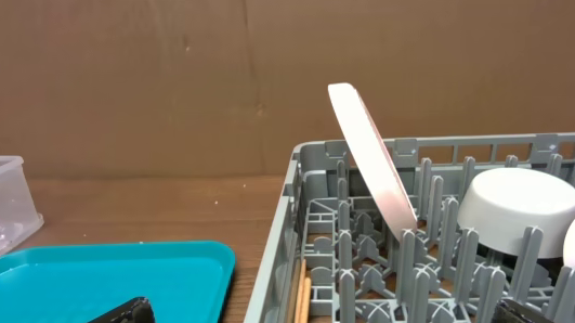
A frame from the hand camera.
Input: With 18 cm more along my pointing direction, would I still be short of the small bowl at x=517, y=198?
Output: yes
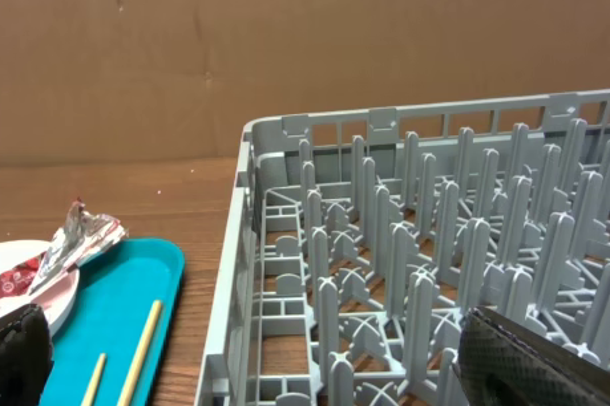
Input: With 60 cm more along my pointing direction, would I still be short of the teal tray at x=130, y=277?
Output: no
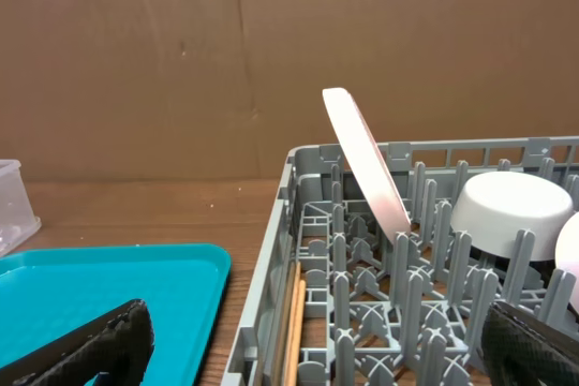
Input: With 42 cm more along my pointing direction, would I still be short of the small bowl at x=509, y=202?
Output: no
